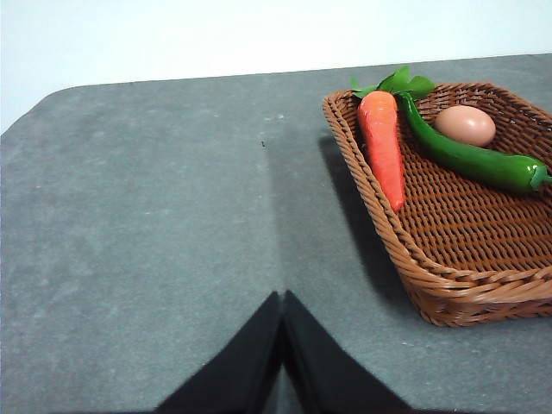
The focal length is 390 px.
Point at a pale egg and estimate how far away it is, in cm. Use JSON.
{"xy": [466, 125], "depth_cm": 39.4}
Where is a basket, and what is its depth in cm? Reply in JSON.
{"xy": [483, 223], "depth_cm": 31.4}
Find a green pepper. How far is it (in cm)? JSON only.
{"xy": [466, 159], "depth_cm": 36.1}
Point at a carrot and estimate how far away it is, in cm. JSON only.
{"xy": [383, 147], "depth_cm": 35.6}
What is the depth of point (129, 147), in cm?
48.0
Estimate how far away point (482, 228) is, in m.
0.309
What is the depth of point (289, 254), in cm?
31.2
